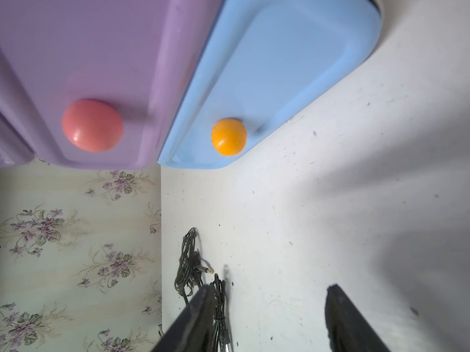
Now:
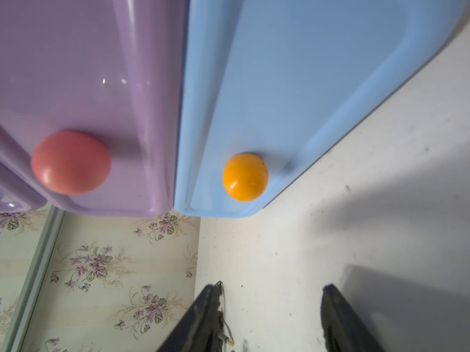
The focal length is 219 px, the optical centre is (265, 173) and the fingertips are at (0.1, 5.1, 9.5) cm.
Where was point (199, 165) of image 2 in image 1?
[189, 127]
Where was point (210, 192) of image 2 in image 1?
[193, 148]
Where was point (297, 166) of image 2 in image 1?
[267, 129]
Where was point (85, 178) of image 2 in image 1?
[107, 138]
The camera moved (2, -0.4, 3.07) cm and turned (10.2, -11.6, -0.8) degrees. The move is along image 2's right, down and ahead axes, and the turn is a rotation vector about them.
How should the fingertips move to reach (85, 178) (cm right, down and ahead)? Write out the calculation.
In image 1: (107, 138)
Lens distortion: small
Without the rotation = (107, 138) rotated by (-10.2, 11.6, 0.8) degrees = (168, 177)
Disparity in x = 168 − 85 = 83 px
Pixels from centre = 168 − 265 = -97 px
Depth = (focal length × move right − pixels from centre × move ahead) ÷ disparity = (219 × 2 − (-97) × 3.07) ÷ 83 = (438 − (-297.79)) ÷ 83 = 735.79 ÷ 83 = 8.9 cm
Right of the camera = (x − centre x) × depth ÷ focal length = (85 − 265) × 8.9 ÷ 219 = -7.3 cm
Down from the camera = (y − centre y) × depth ÷ focal length = (178 − 173) × 8.9 ÷ 219 = 0.2 cm
Offset = (right, down, depth) − fingertips = (-7.3, 0.2, 8.9) − (0.1, 5.1, 9.5) = (-7.4, -4.9, -0.6) cm
Between the fingers? no
